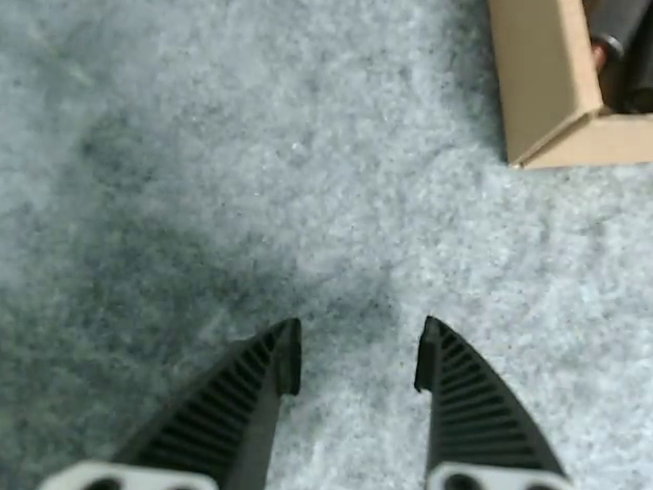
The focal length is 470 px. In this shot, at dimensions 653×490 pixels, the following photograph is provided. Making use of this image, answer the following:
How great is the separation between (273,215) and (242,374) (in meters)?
0.050

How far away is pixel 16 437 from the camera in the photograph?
0.413 ft

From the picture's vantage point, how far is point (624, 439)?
13.2cm

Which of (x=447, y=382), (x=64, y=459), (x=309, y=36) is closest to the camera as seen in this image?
(x=447, y=382)

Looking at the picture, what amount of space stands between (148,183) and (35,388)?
0.063 meters

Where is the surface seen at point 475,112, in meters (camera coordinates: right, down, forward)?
(0.047, -0.041, 0.146)

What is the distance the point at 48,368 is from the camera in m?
0.129

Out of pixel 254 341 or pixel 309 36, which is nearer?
pixel 254 341

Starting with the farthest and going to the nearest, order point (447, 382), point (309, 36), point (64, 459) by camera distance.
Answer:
point (309, 36) → point (64, 459) → point (447, 382)

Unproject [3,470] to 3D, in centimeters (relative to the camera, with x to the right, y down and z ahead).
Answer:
(-8.5, 6.0, 12.4)

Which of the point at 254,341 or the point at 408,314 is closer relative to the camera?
the point at 254,341

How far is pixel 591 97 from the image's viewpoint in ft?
0.339

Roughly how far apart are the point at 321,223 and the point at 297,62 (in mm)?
51

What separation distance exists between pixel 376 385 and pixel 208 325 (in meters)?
0.050

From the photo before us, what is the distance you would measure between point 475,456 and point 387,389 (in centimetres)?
5.2

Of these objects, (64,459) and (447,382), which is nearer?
(447,382)

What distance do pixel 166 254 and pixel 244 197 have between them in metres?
0.027

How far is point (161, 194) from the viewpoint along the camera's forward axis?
13.7 cm

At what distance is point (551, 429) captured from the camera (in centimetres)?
13.2

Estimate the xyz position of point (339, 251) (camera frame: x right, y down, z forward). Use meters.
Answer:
(0.004, 0.002, 0.137)

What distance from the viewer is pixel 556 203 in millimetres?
142

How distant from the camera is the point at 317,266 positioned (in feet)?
0.447

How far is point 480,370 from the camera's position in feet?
0.331
